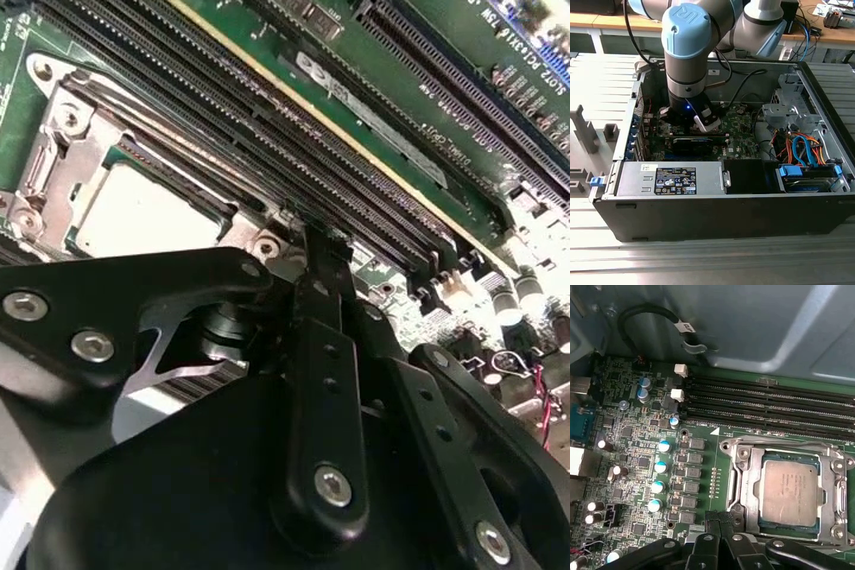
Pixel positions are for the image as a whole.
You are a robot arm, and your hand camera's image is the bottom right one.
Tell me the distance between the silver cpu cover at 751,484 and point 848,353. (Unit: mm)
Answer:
About 109 mm.
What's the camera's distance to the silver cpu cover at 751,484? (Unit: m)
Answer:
The camera is 0.164 m from the silver cpu cover at 751,484.
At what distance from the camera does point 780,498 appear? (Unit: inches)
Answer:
Close to 6.4 in.
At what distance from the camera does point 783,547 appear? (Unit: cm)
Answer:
10.2 cm, roughly.
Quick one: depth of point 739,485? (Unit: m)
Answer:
Looks like 0.165 m.
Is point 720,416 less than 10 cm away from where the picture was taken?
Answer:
no
